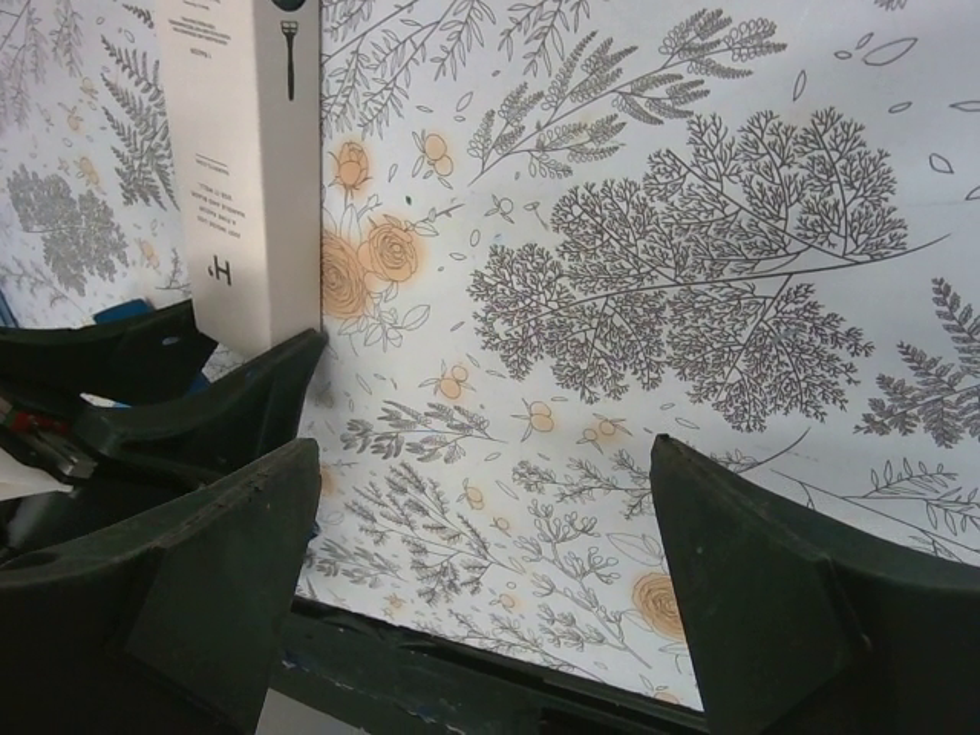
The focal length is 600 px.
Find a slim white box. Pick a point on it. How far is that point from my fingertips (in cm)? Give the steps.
Where the fingertips would meet: at (484, 451), depth ~ 14.9 cm
Slim white box: at (239, 60), depth ~ 22.1 cm
Ahead = object depth - fingertip depth = 22.1 - 14.9 = 7.2 cm
Right of the fingertips ~ -9.2 cm
Down from the fingertips ~ -13.5 cm
Straight-line distance = sqrt(ahead**2 + right**2 + down**2) = sqrt(7.2**2 + (-9.2)**2 + (-13.5)**2) = 17.9 cm
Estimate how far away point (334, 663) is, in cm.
47.9
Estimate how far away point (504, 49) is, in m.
0.20
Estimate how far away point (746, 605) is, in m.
0.09
